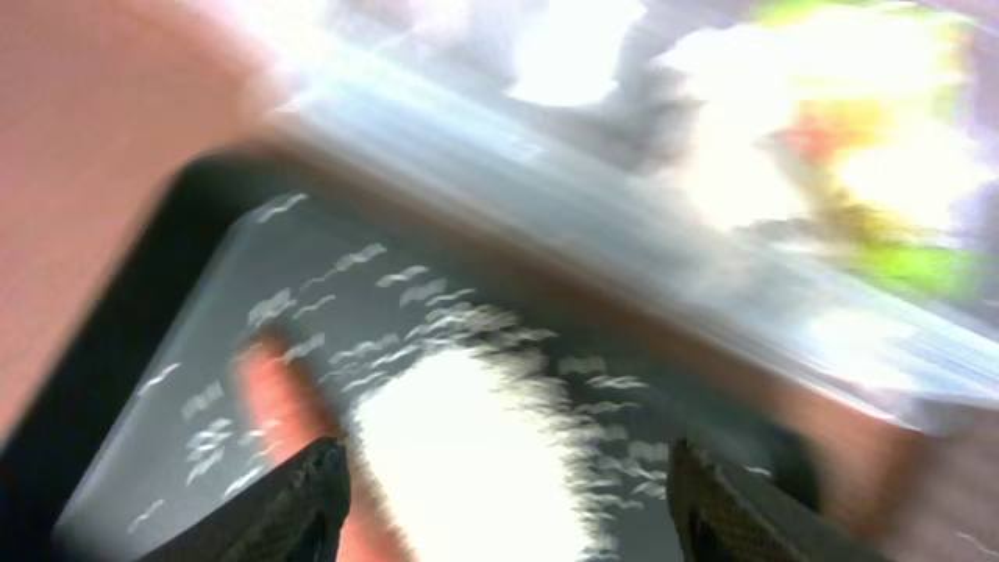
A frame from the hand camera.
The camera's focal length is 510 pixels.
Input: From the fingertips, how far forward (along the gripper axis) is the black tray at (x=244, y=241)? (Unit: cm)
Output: approximately 14.0 cm
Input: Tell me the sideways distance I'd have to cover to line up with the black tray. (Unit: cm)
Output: left 11.5 cm
